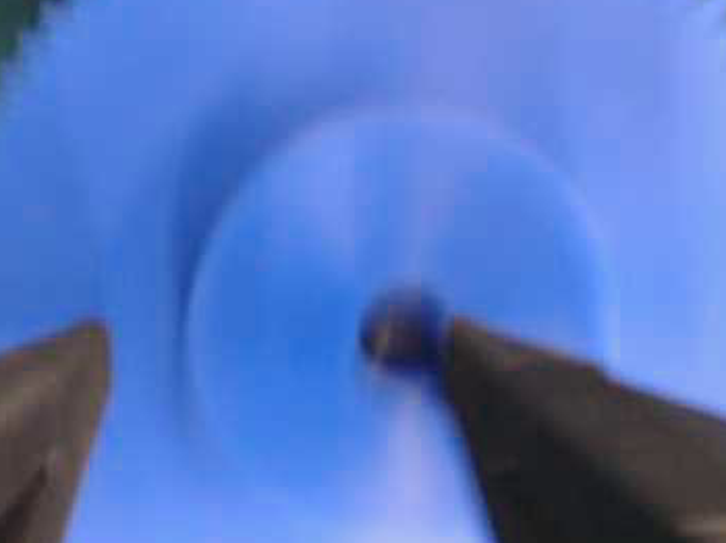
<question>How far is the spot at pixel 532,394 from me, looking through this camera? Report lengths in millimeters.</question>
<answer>I'd say 136 mm.</answer>
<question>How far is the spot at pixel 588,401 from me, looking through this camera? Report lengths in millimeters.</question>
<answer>I'd say 128 mm.</answer>
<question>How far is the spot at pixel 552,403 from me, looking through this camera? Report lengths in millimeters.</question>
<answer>I'd say 130 mm.</answer>
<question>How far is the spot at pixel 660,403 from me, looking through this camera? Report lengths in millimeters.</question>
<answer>I'd say 128 mm.</answer>
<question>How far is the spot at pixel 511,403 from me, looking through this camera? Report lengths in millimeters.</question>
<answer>I'd say 147 mm.</answer>
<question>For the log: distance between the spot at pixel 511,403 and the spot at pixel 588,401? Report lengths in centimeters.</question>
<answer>Estimated: 2.0 cm.</answer>
